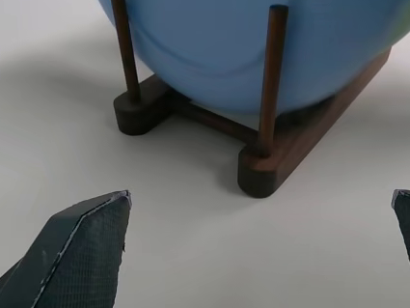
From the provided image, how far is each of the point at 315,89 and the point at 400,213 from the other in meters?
0.107

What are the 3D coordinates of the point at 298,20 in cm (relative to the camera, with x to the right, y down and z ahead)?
(3.9, -5.6, 15.9)

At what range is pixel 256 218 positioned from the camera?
19.8 centimetres

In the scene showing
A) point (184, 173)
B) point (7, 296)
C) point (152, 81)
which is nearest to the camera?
point (7, 296)

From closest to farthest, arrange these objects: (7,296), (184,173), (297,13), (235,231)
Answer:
(7,296) → (297,13) → (235,231) → (184,173)

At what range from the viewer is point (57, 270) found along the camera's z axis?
6.3 centimetres

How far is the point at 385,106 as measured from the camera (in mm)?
277

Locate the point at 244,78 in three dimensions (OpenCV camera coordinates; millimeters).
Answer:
(20, -38, 197)

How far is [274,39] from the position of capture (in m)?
0.164

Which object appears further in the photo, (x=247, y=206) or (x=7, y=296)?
(x=247, y=206)

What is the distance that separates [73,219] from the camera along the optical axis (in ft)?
0.244

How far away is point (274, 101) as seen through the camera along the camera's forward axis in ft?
0.611

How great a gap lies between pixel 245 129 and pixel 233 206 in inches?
2.07

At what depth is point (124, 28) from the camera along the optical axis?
21.8cm

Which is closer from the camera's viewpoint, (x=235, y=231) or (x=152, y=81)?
(x=235, y=231)

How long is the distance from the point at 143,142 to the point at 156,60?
0.053m

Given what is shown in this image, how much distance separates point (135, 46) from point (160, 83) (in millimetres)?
40

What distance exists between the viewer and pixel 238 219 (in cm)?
19.8

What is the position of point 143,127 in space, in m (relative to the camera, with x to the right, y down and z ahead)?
(-0.040, -0.017, 0.252)

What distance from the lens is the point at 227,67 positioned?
197 millimetres

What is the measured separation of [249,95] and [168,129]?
0.074 meters

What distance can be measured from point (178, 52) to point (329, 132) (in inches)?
4.52

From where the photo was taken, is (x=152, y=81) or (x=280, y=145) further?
(x=152, y=81)
